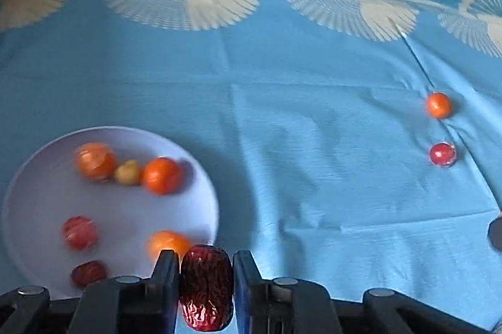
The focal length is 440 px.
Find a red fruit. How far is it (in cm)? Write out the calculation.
Pixel: (206, 296)
Edge pixels: (206, 245), (206, 331)
Span in the image = 331 - 245 = 86 px
Physical span ~ 2.8 cm
Distance = focal length * physical span / span in the image = 440 * 2.8 / 86 = 14.3 cm
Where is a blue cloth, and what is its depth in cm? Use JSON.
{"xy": [304, 117], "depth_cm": 52.8}
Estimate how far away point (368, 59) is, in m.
0.62
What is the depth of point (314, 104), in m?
0.54
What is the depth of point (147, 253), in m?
0.38
